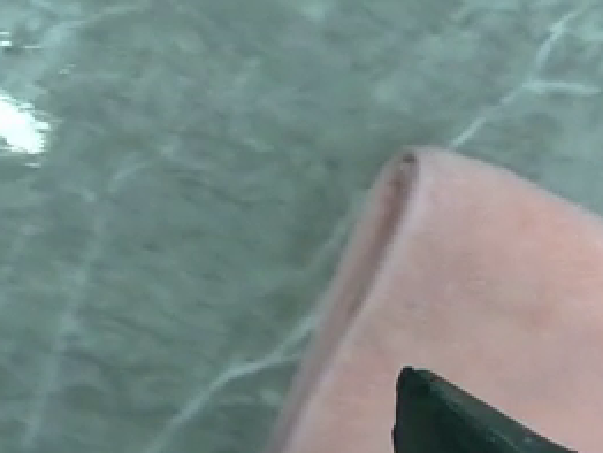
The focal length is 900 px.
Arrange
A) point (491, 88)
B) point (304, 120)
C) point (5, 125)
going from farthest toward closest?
point (491, 88), point (304, 120), point (5, 125)

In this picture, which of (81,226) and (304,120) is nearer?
(81,226)

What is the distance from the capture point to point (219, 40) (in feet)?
0.973

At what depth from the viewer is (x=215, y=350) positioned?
29.6 cm

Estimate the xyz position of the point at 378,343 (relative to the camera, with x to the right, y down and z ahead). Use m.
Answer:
(0.025, 0.039, 0.306)

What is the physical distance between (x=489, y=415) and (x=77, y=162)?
18.8cm

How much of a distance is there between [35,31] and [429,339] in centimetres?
16.1

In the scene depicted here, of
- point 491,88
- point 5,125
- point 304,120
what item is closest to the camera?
point 5,125

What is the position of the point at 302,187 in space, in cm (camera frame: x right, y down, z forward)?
(-0.1, -1.3, 30.6)

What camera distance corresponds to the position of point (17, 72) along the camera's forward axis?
273 millimetres

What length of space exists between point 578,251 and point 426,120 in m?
0.067

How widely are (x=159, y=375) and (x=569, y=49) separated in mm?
187

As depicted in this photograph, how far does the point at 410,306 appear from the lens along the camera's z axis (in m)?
0.303

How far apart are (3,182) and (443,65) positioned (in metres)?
0.156

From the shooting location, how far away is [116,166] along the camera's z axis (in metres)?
0.284

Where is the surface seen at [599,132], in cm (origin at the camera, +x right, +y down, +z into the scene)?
(10.6, -3.4, 34.7)

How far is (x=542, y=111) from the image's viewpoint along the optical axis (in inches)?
13.34

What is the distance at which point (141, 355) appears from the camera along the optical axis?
0.941 feet

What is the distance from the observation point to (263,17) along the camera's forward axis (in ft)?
0.990

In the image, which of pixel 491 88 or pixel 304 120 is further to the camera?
pixel 491 88

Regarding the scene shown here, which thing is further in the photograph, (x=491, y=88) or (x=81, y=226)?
(x=491, y=88)

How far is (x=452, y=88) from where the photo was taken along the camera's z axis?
326mm

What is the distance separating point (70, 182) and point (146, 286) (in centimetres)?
4.1
